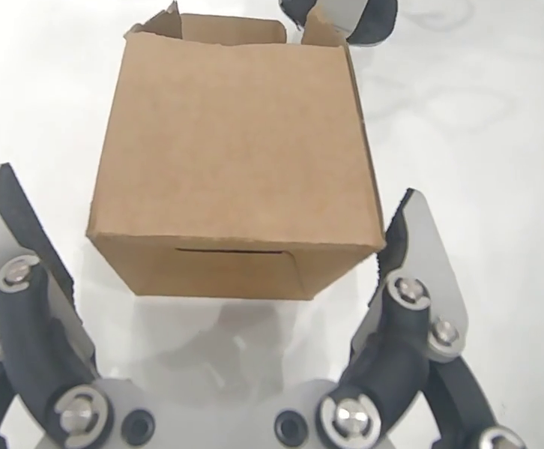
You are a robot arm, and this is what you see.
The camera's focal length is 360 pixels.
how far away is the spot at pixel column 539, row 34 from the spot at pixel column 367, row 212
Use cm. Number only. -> 30.4
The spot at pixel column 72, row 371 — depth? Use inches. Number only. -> 2.6
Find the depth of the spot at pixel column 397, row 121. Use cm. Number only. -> 22.5
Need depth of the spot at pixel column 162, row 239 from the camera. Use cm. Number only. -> 9.0
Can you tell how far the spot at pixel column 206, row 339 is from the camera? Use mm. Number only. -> 158
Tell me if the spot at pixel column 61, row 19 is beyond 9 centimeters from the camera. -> Yes.
